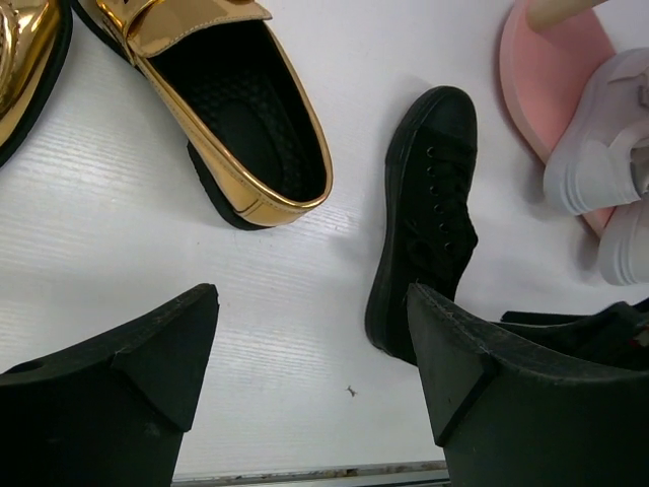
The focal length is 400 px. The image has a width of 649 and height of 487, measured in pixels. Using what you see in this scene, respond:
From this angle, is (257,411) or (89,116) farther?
(257,411)

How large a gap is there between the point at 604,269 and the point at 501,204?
16.8cm

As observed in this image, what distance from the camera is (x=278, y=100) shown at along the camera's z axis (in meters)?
0.262

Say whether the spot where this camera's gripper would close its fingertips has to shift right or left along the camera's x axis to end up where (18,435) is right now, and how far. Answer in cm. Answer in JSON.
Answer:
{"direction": "left", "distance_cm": 3.8}

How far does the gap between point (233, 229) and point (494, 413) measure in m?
0.257

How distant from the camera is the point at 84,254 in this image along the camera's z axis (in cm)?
26.0

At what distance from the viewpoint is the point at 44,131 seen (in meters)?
0.245

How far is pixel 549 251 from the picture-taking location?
491mm

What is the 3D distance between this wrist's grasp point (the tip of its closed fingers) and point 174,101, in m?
0.137

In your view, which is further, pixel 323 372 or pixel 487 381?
pixel 323 372

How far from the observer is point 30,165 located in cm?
24.3

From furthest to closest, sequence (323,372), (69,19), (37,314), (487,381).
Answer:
(323,372) > (37,314) > (69,19) > (487,381)

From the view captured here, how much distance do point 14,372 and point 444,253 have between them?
32.9 centimetres

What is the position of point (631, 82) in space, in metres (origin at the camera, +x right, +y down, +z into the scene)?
(0.324, -0.177, 0.419)

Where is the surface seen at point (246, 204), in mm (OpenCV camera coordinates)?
(-49, -27, 240)

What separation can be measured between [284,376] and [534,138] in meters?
0.360

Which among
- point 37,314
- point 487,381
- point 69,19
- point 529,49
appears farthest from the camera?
point 529,49

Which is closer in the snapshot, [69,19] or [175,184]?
[69,19]

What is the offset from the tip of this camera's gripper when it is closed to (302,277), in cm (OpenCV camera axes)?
(-1.5, 0.8, 18.6)

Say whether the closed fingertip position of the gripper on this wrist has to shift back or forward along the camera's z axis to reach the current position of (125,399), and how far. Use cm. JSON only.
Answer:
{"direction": "back", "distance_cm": 6.6}

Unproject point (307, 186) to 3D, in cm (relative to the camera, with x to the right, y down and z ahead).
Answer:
(-1.3, -4.1, 25.8)

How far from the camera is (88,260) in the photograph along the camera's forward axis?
26.2 centimetres

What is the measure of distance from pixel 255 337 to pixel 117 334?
0.754 ft

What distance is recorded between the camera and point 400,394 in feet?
1.298

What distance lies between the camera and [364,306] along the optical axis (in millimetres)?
367

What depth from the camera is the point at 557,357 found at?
0.261 feet

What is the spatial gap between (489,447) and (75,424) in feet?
0.248
